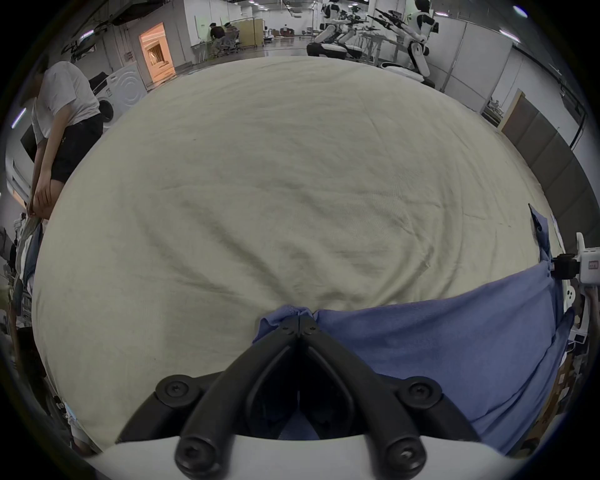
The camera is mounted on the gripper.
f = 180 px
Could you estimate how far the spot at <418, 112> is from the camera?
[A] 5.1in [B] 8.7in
[B] 8.7in

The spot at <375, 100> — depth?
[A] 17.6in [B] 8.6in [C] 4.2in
[B] 8.6in

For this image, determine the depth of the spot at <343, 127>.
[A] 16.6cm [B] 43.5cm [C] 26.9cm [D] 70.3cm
[A] 16.6cm

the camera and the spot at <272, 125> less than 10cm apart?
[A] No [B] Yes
[A] No

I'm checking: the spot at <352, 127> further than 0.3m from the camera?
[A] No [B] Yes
[A] No

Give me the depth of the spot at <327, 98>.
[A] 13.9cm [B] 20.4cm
[B] 20.4cm

